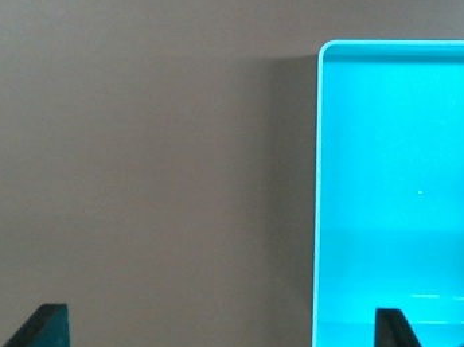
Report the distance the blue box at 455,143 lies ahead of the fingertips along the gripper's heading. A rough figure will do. about 0.39 m
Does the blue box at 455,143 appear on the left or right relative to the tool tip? right
